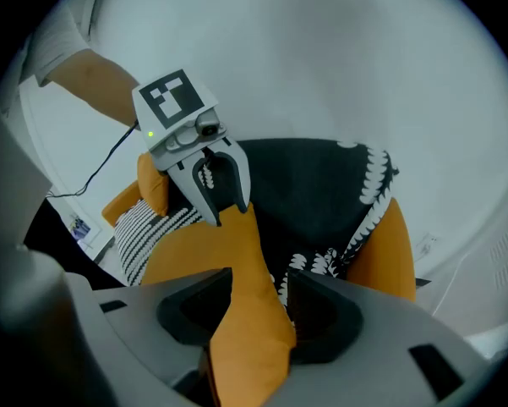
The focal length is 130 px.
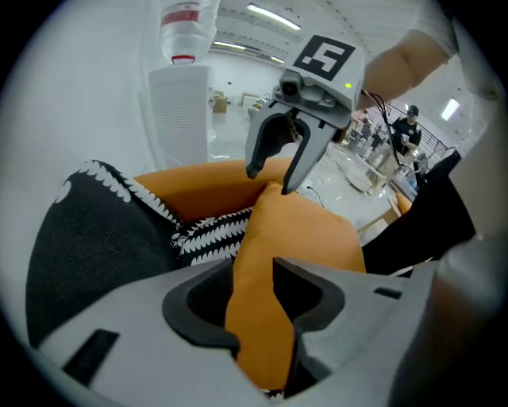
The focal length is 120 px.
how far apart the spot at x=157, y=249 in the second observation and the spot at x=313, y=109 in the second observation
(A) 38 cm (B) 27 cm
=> A
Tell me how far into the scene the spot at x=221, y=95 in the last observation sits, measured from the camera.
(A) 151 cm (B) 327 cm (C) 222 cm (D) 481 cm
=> B
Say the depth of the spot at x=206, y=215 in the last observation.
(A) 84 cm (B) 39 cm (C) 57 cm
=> B
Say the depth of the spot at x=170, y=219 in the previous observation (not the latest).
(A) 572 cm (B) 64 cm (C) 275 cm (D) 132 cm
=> B
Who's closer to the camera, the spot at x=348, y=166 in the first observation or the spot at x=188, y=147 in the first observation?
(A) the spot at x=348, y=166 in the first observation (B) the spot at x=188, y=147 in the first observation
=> B
